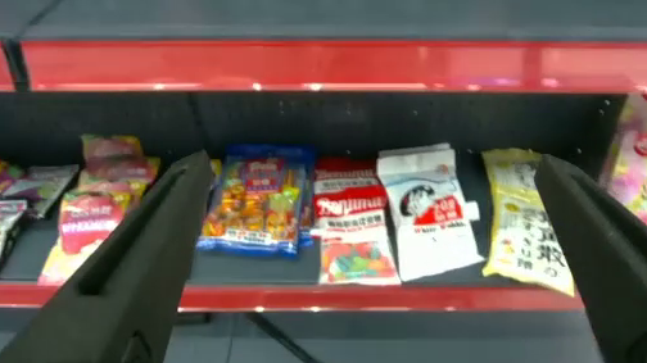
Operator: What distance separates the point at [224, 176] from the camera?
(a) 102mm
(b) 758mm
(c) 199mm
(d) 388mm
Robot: (b) 758mm
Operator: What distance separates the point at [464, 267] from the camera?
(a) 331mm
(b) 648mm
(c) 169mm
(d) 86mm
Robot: (b) 648mm
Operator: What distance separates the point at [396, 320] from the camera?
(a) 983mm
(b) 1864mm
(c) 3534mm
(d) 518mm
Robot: (a) 983mm
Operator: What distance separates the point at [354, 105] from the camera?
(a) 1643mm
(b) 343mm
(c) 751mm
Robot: (c) 751mm
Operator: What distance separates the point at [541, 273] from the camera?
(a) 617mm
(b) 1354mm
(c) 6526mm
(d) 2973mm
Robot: (a) 617mm
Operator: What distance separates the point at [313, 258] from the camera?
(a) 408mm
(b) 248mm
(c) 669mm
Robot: (c) 669mm
